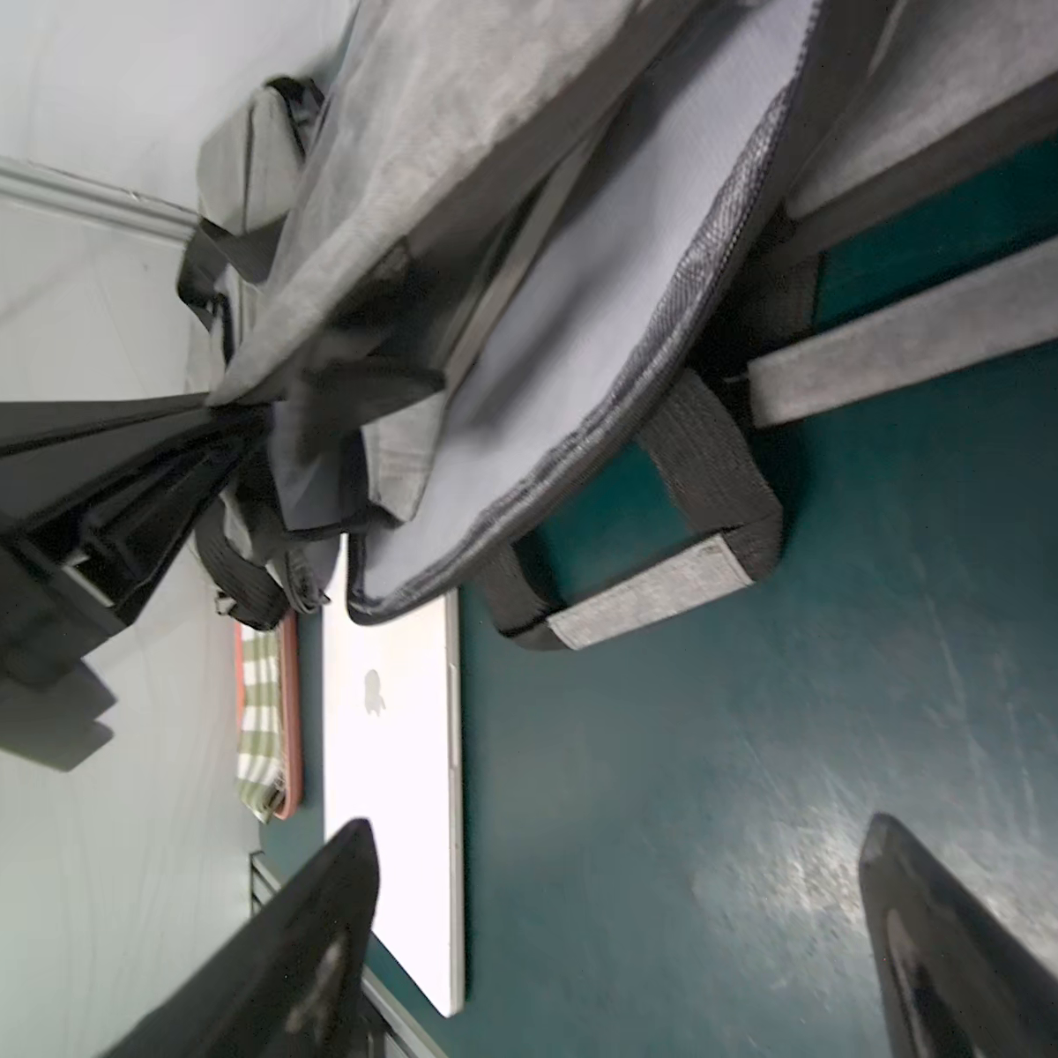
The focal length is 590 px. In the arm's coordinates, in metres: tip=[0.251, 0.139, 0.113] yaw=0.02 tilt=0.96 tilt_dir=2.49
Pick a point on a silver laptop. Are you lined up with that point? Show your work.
Silver laptop: at (385, 734)
Where the gripper would land if lowered vertically: (891, 733)
Offset right in the picture ≈ -0.338 m
Offset up in the picture ≈ -0.068 m
Picture right, in the arm's axes = (cos(yaw), sin(yaw)) = (cos(0.02), sin(0.02)) = (1.000, 0.020)
Picture up, in the arm's axes = (-sin(yaw), cos(yaw)) = (-0.020, 1.000)
Move = offset right * picture right + offset up * picture up = -0.338 * (1.000, 0.020) + (-0.068) * (-0.020, 1.000) = (-0.337, -0.075) m
Goal = tip + move = (0.251, 0.139) + (-0.337, -0.075) = (-0.086, 0.064) m
Distance to move = sqrt((-0.337)^2 + (-0.075)^2) = 0.345 m
Lined up (within 0.02 m)? 0.345 >= 0.02, so no
